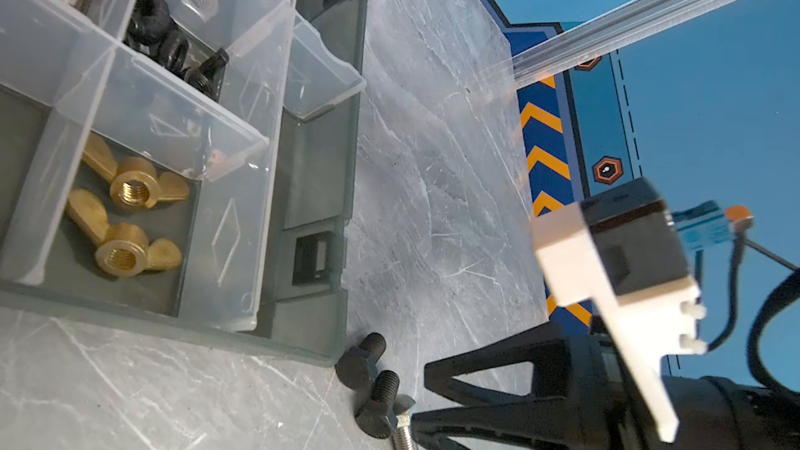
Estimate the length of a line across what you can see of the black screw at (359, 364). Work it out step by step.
True size ≈ 3.9 cm
Opposite edges: (348, 386), (377, 332)
Size in pixels = √((377 - 348)² + (386 - 332)²) = 61 px
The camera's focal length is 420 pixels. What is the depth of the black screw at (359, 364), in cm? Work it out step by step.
Distance from the camera = focal length × true size / size in pixels = 420 × 3.9 / 61 = 26.9 cm
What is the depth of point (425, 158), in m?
0.420
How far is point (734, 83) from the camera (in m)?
0.624
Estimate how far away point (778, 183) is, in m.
0.587
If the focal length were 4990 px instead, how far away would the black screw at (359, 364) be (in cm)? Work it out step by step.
Distance from the camera = focal length × true size / size in pixels = 4990 × 3.9 / 61 = 319.0 cm
